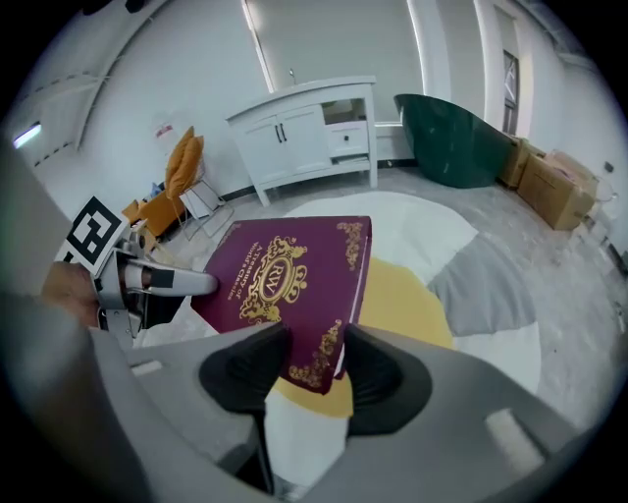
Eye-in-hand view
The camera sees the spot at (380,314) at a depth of 0.268 meters.
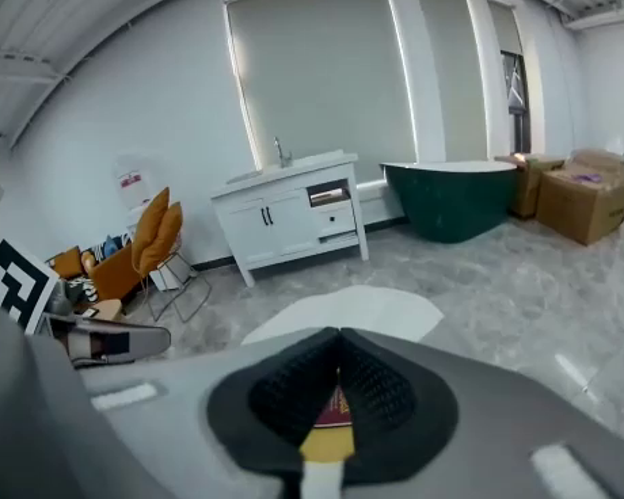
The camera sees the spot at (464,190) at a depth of 1.055 meters.
